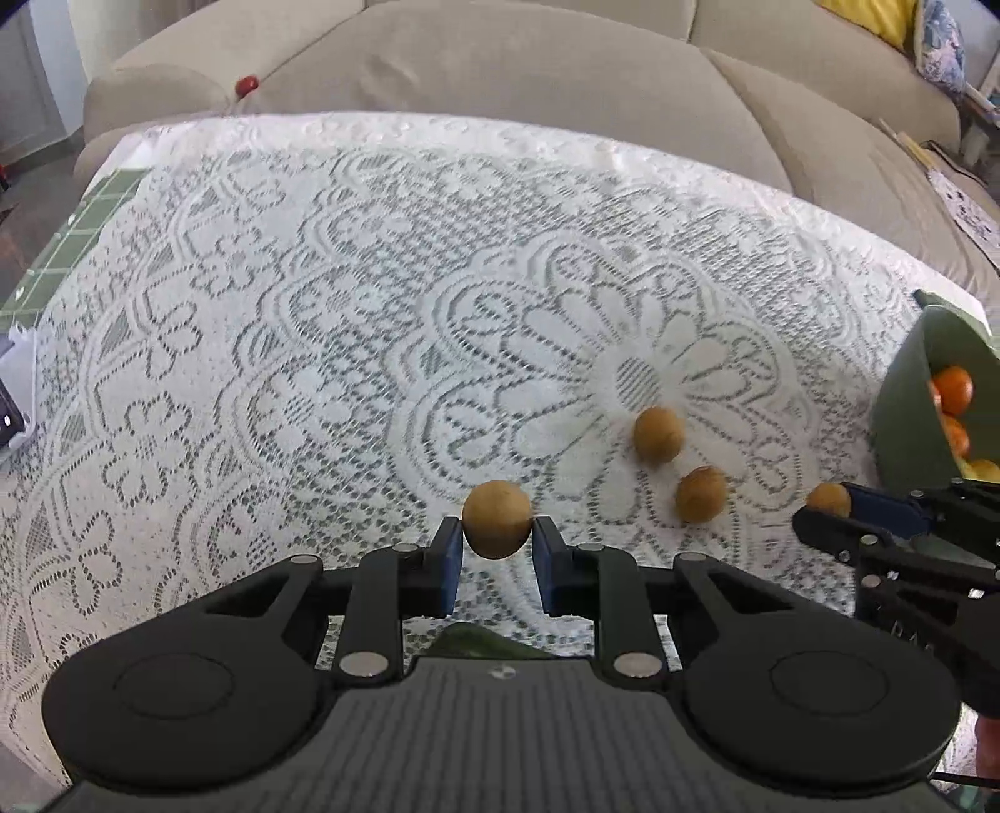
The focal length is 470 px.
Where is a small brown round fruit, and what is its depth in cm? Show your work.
Pixel: (498, 509)
Edges: (490, 481), (503, 558)
Apparent size = √((503 − 490)² + (558 − 481)²) = 78 px
Real size ≈ 2.6 cm
Distance from the camera = focal length × real size / apparent size = 470 × 2.6 / 78 = 15.7 cm
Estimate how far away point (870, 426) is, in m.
0.257
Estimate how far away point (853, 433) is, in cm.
25.2
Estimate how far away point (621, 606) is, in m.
0.078
